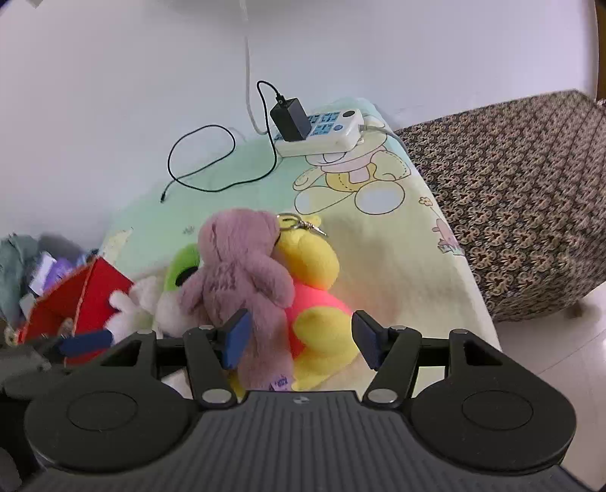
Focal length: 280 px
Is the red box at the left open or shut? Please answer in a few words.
It is open.
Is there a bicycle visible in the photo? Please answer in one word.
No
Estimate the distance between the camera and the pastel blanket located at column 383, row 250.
It's 0.297 m away.
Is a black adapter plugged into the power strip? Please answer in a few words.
Yes, it is.
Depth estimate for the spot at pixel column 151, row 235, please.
0.544 m.
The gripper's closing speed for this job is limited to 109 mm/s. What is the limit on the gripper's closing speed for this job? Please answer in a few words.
109 mm/s
